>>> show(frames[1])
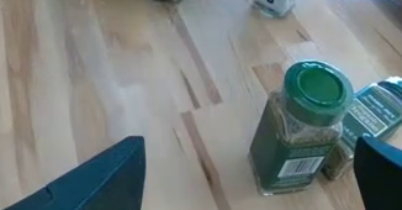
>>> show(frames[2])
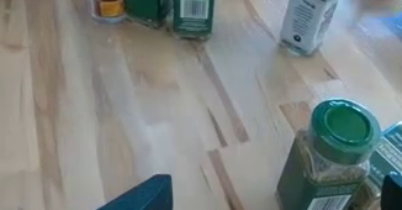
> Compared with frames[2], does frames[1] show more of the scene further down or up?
down
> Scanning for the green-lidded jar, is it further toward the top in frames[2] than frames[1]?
no
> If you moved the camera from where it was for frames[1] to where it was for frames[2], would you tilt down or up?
up
